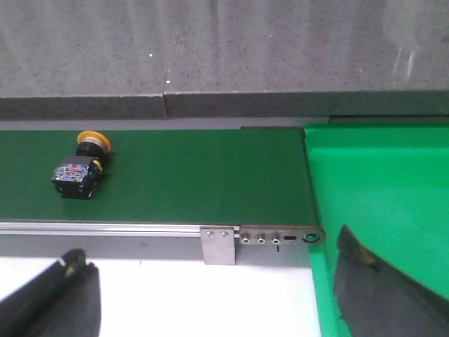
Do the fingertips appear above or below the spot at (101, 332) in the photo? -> above
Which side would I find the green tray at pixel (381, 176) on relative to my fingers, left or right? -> right
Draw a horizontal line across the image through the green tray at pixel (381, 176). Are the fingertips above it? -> no
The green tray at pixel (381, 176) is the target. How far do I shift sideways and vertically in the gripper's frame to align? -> right 22.0 centimeters; down 10.4 centimeters
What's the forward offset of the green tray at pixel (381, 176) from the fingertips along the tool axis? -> 35.1 centimeters
